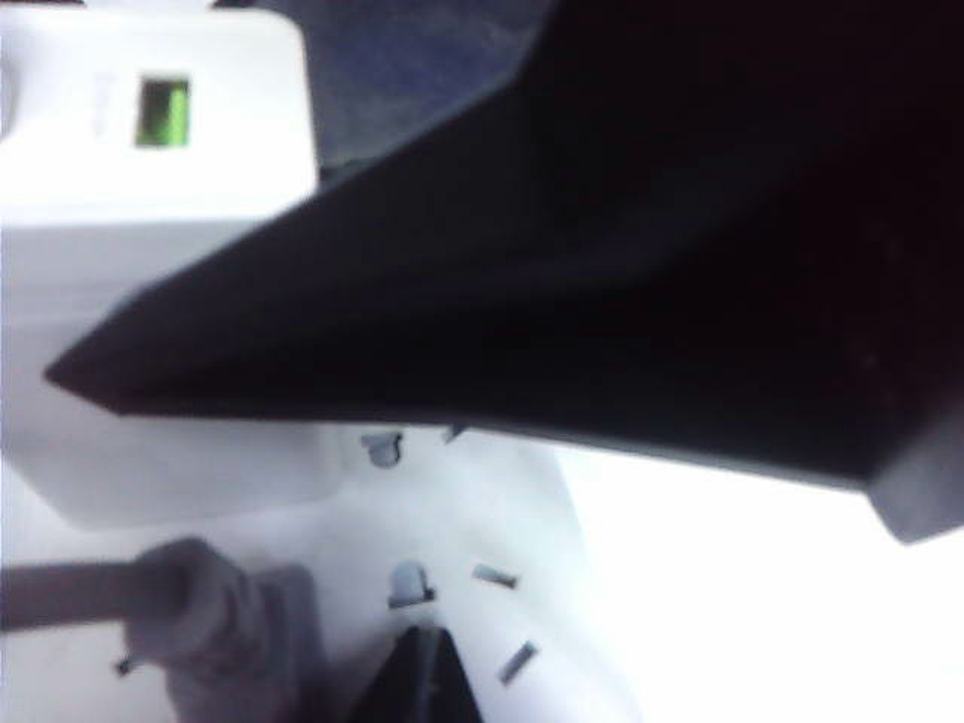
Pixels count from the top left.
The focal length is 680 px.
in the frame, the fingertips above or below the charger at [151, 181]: below
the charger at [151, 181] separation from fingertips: 0.068 m
